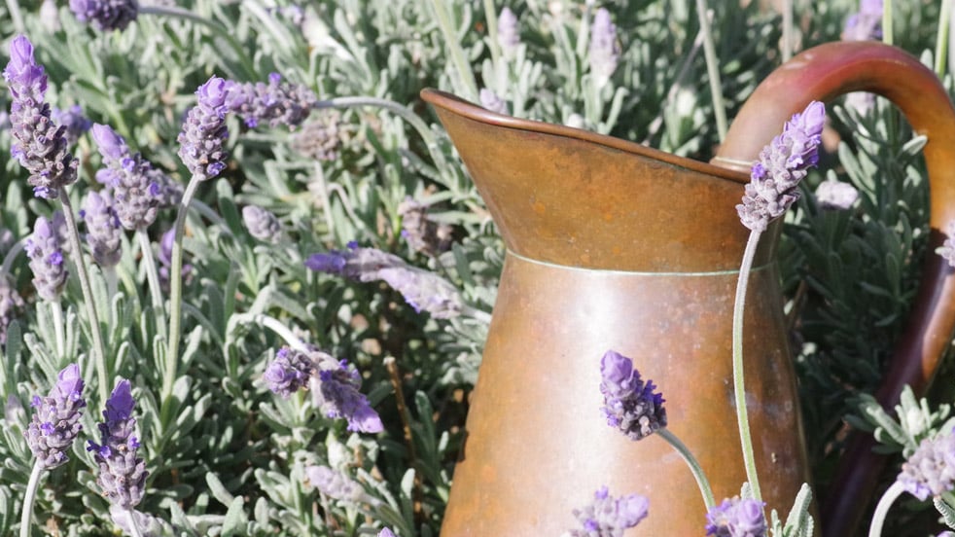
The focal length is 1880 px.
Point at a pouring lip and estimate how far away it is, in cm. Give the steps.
Location: (576, 135)
Edge pixels: (420, 95), (749, 177)
Size in the image = √((749 − 420)² + (177 − 95)²) = 339 px
Actual size ≈ 13.0 cm
Distance from the camera = focal length × actual size / size in the image = 1880 × 13.0 / 339 = 72.1 cm
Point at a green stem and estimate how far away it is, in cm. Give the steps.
Location: (175, 293)
Edge pixels: (165, 410), (195, 174)
Size in the image = √((195 − 165)² + (410 − 174)²) = 238 px
Actual size ≈ 9.9 cm
Distance from the camera = focal length × actual size / size in the image = 1880 × 9.9 / 238 = 78.2 cm
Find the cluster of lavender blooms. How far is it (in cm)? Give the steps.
Location: (393, 275)
Edge pixels: (314, 254), (462, 303)
Size in the image = √((462 − 314)² + (303 − 254)²) = 156 px
Actual size ≈ 7.1 cm
Distance from the camera = focal length × actual size / size in the image = 1880 × 7.1 / 156 = 85.6 cm
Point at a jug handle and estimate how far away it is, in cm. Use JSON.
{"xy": [945, 204], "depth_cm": 83.9}
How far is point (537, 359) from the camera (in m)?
0.770
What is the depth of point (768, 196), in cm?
65.2
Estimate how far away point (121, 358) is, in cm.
82.8
